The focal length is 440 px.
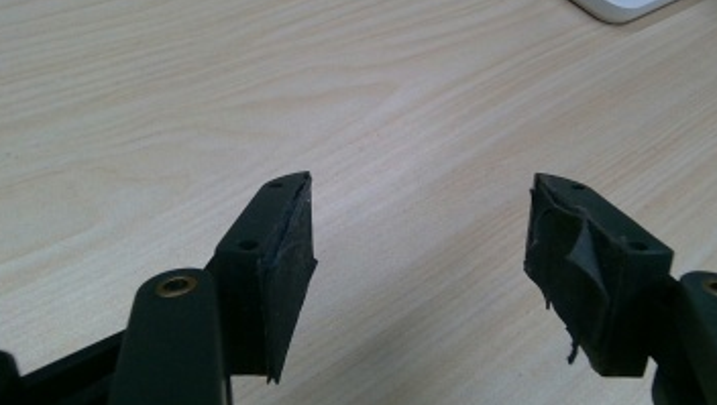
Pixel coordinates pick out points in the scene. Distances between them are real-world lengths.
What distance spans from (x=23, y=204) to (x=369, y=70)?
14.1 cm

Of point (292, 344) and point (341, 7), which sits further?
point (341, 7)

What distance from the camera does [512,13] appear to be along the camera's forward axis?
23.7cm

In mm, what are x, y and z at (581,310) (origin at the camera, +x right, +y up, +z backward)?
(42, -20, -81)

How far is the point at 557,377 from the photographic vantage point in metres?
0.131

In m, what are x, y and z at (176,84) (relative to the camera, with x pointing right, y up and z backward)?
(-0.076, 0.050, -0.188)

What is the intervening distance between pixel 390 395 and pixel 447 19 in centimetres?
18.8

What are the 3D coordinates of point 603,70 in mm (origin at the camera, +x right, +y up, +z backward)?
(125, 68, -215)

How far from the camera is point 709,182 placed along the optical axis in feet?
0.586

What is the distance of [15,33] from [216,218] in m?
0.138

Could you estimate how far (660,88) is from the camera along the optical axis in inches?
8.31

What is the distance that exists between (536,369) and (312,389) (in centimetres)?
6.7

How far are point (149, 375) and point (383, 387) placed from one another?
87mm

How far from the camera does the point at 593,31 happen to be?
0.769 ft

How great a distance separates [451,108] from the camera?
0.192 m

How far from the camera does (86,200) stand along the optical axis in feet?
0.509

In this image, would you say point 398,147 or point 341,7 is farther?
point 341,7

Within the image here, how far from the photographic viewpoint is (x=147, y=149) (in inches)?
6.64

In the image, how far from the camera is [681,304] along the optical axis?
65mm

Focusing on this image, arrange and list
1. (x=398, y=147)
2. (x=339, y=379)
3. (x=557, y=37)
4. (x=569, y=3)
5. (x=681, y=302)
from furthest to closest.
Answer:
(x=569, y=3), (x=557, y=37), (x=398, y=147), (x=339, y=379), (x=681, y=302)

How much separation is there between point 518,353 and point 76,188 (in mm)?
157

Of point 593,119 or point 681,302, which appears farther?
point 593,119

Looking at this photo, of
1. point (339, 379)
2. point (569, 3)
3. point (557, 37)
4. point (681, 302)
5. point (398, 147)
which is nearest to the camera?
point (681, 302)
